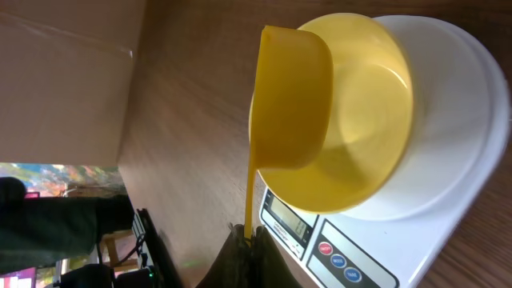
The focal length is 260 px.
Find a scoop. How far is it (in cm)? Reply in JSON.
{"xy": [292, 97], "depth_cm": 9.2}
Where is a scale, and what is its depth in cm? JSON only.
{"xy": [370, 246], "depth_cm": 18.6}
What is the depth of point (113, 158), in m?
0.91
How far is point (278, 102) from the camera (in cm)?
9.1
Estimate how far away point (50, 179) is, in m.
2.19
